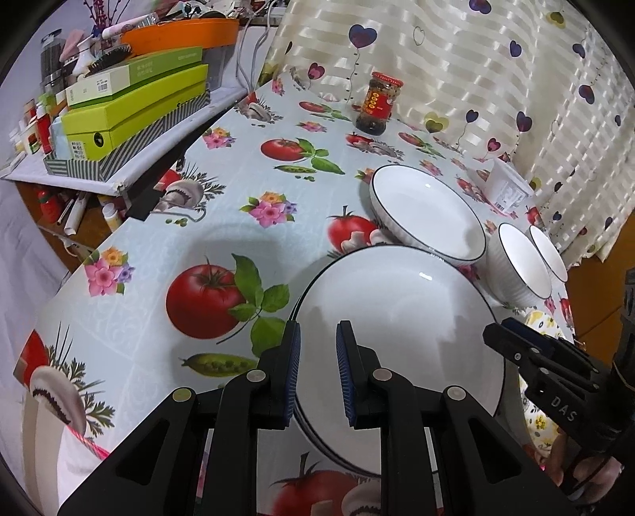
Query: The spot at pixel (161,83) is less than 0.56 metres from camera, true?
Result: yes
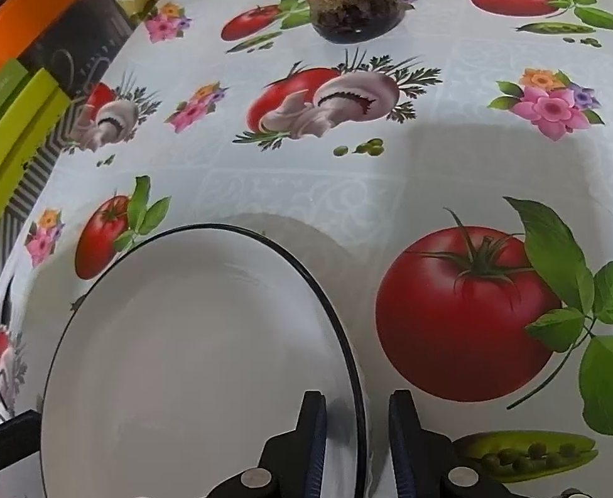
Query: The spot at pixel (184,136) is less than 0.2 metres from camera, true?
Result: no
